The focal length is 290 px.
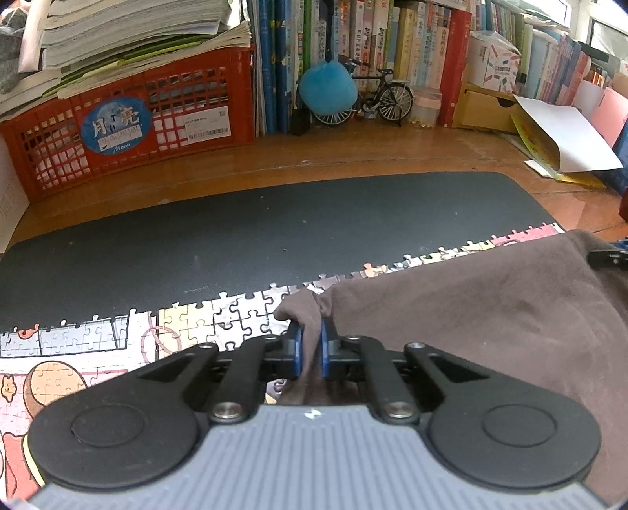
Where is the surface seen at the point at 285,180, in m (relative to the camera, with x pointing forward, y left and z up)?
(0.300, 0.032, 0.077)

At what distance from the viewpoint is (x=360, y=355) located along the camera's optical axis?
0.302 feet

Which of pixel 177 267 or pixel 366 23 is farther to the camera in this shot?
pixel 366 23

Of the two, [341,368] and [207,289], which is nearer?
[341,368]

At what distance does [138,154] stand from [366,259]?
31.8 cm

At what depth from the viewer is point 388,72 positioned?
1.239 ft

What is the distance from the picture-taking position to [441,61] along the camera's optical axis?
0.403m

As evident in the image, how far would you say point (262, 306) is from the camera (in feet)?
0.616

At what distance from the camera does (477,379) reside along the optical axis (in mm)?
75

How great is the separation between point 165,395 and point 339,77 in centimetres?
38.5

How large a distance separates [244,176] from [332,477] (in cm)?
30.0

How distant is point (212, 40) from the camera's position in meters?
0.207

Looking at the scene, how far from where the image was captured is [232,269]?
20.9cm

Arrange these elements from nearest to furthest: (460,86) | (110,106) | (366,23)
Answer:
(110,106)
(366,23)
(460,86)

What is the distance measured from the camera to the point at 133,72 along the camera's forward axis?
197 mm

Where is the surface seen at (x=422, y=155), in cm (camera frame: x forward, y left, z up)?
(36.4, -14.4, 13.3)

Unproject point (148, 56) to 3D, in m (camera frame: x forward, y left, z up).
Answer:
(0.191, 0.153, 0.180)

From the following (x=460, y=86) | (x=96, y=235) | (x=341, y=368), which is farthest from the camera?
(x=460, y=86)

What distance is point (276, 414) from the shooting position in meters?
0.058

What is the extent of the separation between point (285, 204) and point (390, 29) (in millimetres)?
351

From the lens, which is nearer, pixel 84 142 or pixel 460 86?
pixel 84 142

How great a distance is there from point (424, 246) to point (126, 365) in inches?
9.41

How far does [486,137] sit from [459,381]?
53.5cm
